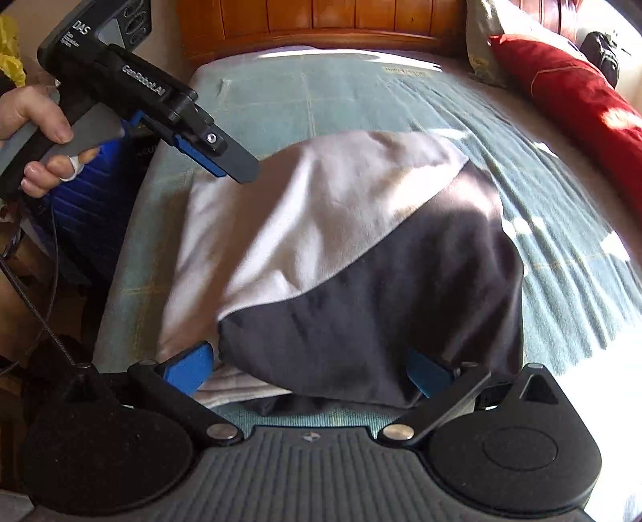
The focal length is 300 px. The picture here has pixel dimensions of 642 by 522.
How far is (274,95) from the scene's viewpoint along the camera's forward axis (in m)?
0.433

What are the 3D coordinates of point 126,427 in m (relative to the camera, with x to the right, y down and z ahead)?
(-0.042, 0.034, 0.052)

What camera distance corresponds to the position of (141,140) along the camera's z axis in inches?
30.07

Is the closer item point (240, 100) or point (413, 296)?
point (413, 296)

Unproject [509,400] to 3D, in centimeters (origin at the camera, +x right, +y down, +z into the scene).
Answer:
(5.3, 3.4, 6.3)

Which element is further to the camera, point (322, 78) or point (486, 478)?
point (322, 78)

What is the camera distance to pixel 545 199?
29.9cm

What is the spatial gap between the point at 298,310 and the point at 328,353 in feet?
0.099

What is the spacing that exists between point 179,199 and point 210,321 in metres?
0.184

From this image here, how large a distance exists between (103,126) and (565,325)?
1.333ft

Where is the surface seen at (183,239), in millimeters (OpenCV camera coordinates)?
(-109, -31, 237)

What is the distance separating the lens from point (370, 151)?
0.254 meters

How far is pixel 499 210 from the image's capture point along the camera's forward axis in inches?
9.42

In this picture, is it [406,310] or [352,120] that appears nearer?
[406,310]

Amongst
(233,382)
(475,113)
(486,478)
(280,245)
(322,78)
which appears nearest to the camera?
(486,478)

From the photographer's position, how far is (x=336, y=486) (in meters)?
0.044

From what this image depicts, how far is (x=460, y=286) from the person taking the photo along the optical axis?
18.9 centimetres

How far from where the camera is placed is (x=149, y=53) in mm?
674

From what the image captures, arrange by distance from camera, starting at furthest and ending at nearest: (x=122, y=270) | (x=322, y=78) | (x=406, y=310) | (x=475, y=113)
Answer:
(x=322, y=78) > (x=475, y=113) > (x=122, y=270) > (x=406, y=310)

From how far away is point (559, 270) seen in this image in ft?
0.777

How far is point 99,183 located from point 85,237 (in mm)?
154

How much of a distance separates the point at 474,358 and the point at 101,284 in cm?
93.9

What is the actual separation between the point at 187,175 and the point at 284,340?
0.255 metres
